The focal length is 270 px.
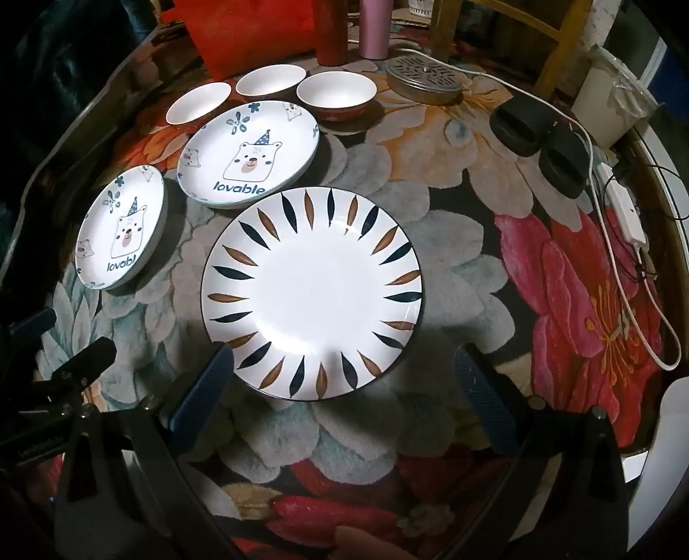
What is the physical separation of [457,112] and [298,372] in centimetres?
44.7

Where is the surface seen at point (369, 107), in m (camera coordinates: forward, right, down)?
(0.349, 0.045, -0.256)

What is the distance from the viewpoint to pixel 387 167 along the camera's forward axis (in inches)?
11.98

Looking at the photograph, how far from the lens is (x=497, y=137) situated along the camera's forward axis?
1.089ft

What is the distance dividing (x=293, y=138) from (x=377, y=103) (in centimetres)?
15.8

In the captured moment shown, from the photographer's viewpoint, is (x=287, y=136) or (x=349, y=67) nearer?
(x=287, y=136)

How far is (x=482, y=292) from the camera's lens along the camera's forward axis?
0.249 m

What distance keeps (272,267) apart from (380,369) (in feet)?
0.461

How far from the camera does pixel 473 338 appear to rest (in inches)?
9.19

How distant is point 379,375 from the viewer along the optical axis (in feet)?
0.641

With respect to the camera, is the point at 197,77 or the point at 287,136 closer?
the point at 287,136

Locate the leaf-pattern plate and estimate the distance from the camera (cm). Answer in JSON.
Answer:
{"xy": [311, 297], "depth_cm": 24.8}

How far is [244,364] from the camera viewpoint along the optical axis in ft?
0.693

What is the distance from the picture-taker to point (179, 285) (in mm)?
256

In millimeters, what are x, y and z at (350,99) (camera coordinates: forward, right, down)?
(326, 15, -254)

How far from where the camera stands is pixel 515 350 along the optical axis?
0.227 metres

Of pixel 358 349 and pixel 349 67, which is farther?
pixel 349 67

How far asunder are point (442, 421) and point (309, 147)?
327mm
